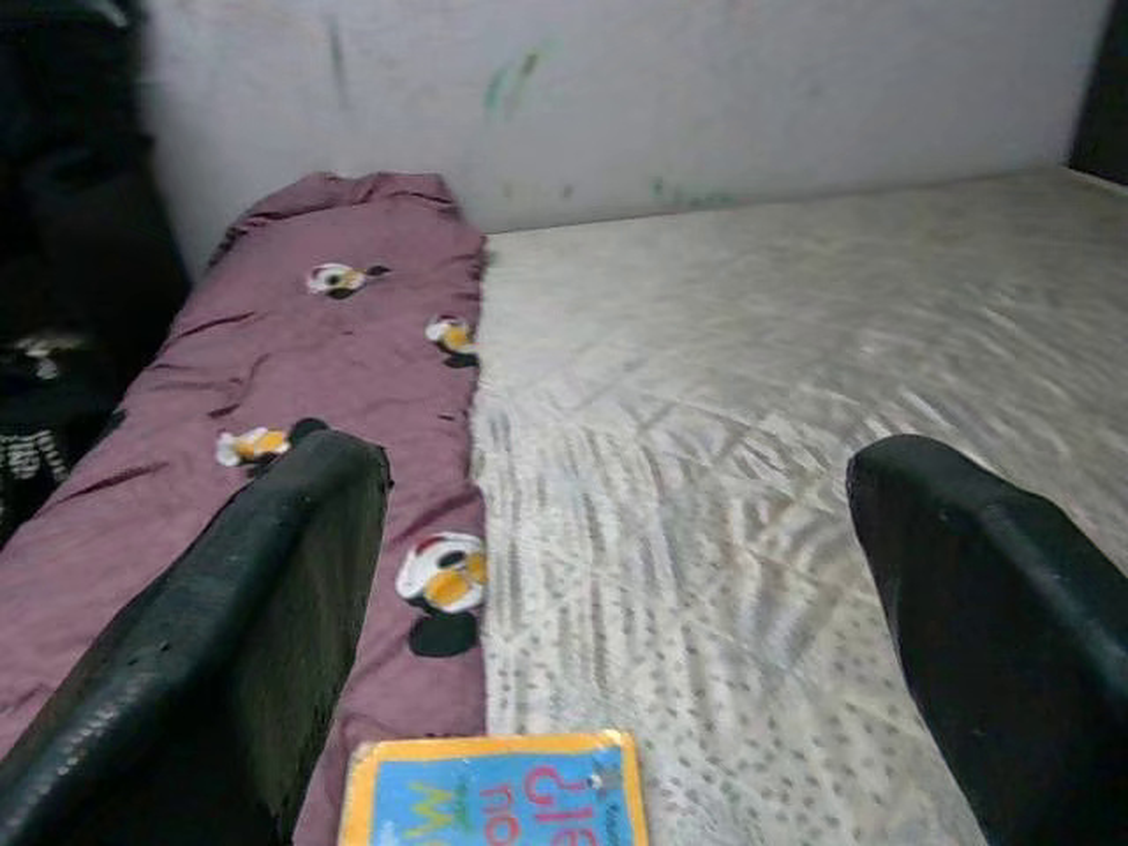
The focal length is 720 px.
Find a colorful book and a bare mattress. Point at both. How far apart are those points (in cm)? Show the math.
Colorful book: pixel (496, 795), depth ≈ 43.9 cm
Bare mattress: pixel (794, 406), depth ≈ 79.8 cm
Gap across the image ≈ 38.3 cm
Depth gap = 79.8 - 43.9 = 35.9 cm
Straight-line distance = √(gap across the image² + depth gap²) = √(38.3² + 35.9²) = 52.5 cm
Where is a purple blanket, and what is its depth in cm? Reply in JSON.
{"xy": [267, 390], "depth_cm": 89.0}
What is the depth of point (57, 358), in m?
1.115
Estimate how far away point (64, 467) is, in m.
1.115
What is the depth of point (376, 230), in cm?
122.5
